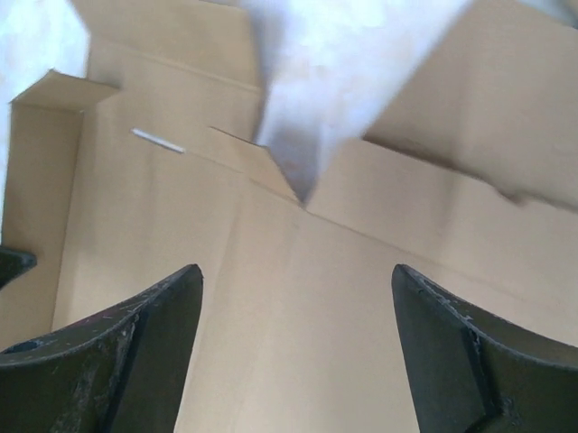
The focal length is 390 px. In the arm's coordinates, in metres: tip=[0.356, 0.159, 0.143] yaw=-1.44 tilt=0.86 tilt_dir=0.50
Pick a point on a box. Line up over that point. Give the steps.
Box: pixel (497, 173)
Spot straight below the gripper: (373, 233)
Offset right in the image ~ 0.076 m
Offset up in the image ~ 0.040 m
Image right, in the arm's axes = (cos(yaw), sin(yaw)) = (cos(-1.44), sin(-1.44)) = (0.130, -0.991)
Image up, in the arm's axes = (-sin(yaw), cos(yaw)) = (0.991, 0.130)
Move = offset right * image right + offset up * image up = 0.076 * (0.130, -0.991) + 0.040 * (0.991, 0.130) = (0.050, -0.070) m
New position = tip + move = (0.356, 0.159) + (0.050, -0.070) = (0.406, 0.089) m
Distance to move = sqrt(0.050**2 + (-0.070)**2) = 0.086 m
Already lined up (within 0.02 m)? 0.086 >= 0.02, so no
